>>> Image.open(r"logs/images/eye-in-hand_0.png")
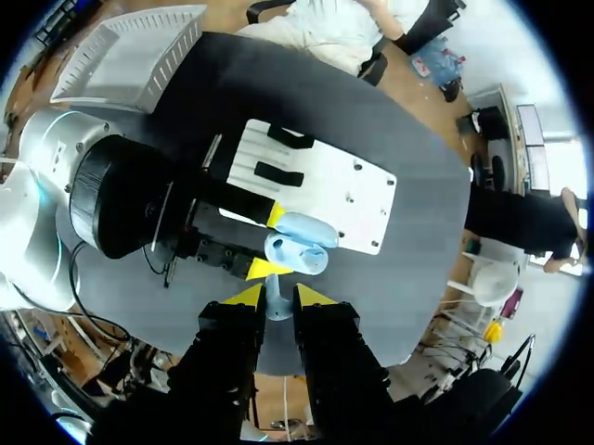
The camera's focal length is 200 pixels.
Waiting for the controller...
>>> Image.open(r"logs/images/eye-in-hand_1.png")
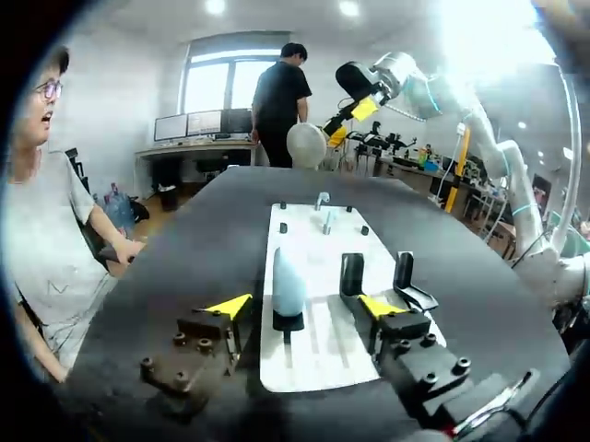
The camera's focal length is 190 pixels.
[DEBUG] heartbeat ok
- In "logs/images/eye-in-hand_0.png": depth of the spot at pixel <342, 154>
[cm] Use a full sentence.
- The distance from the camera to the spot at pixel <342, 154> is 31.6 cm.
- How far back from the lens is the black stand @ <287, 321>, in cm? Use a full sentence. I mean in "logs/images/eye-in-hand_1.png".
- The black stand @ <287, 321> lies at roughly 11.7 cm from the camera.
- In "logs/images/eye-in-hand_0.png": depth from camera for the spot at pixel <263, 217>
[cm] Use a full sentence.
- The scene depth at the spot at pixel <263, 217> is 14.5 cm.
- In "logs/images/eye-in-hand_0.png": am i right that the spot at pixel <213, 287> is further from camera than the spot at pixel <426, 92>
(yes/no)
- no
